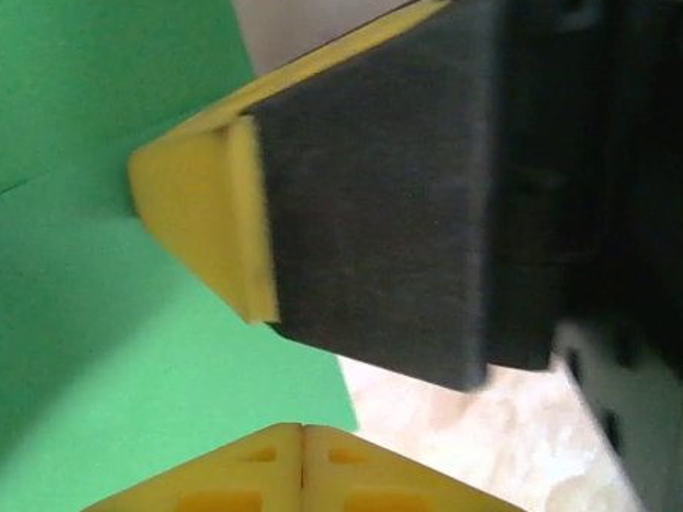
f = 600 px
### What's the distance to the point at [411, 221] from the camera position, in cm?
8.5cm

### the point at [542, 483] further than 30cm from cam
no

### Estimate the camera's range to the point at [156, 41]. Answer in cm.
11.2cm

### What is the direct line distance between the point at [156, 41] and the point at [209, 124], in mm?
35mm

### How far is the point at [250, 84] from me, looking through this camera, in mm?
116mm

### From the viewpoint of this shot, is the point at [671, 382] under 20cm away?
yes

